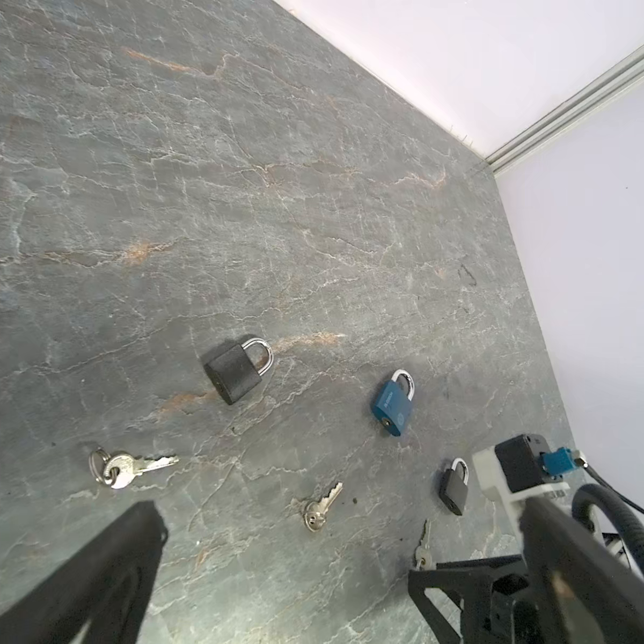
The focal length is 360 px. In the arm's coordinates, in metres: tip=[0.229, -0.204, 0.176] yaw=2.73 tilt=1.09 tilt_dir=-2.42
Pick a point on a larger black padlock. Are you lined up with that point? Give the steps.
Larger black padlock: pixel (240, 368)
Going straight down, the gripper lands at: (146, 520)
Offset right in the image ≈ 0.040 m
Offset up in the image ≈ 0.089 m
Image right, in the arm's axes = (cos(yaw), sin(yaw)) = (cos(2.73), sin(2.73)) = (-0.916, 0.400)
Image up, in the arm's axes = (-sin(yaw), cos(yaw)) = (-0.400, -0.916)
Move = offset right · image right + offset up · image up = 0.040 · (-0.916, 0.400) + 0.089 · (-0.400, -0.916) = (-0.072, -0.066) m
Goal = tip + move = (0.229, -0.204) + (-0.072, -0.066) = (0.157, -0.270) m
Length of the move = √((-0.072)² + (-0.066)²) = 0.098 m
Lined up (within 0.02 m)? 0.098 ≥ 0.02, so no
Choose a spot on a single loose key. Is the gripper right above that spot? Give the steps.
Single loose key: pixel (320, 505)
Going straight down, the gripper lands at: (146, 520)
Offset right in the image ≈ 0.123 m
Offset up in the image ≈ 0.008 m
Image right, in the arm's axes = (cos(yaw), sin(yaw)) = (cos(2.73), sin(2.73)) = (-0.916, 0.400)
Image up, in the arm's axes = (-sin(yaw), cos(yaw)) = (-0.400, -0.916)
Move = offset right · image right + offset up · image up = 0.123 · (-0.916, 0.400) + 0.008 · (-0.400, -0.916) = (-0.116, 0.042) m
Goal = tip + move = (0.229, -0.204) + (-0.116, 0.042) = (0.113, -0.162) m
Length of the move = √((-0.116)² + 0.042²) = 0.123 m
Lined up (within 0.02 m)? 0.123 ≥ 0.02, so no
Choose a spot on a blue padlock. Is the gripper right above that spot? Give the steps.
Blue padlock: pixel (393, 403)
Going straight down, the gripper lands at: (146, 520)
Offset right in the image ≈ 0.195 m
Offset up in the image ≈ 0.090 m
Image right, in the arm's axes = (cos(yaw), sin(yaw)) = (cos(2.73), sin(2.73)) = (-0.916, 0.400)
Image up, in the arm's axes = (-sin(yaw), cos(yaw)) = (-0.400, -0.916)
Move = offset right · image right + offset up · image up = 0.195 · (-0.916, 0.400) + 0.090 · (-0.400, -0.916) = (-0.215, -0.004) m
Goal = tip + move = (0.229, -0.204) + (-0.215, -0.004) = (0.014, -0.208) m
Length of the move = √((-0.215)² + (-0.004)²) = 0.215 m
Lined up (within 0.02 m)? 0.215 ≥ 0.02, so no
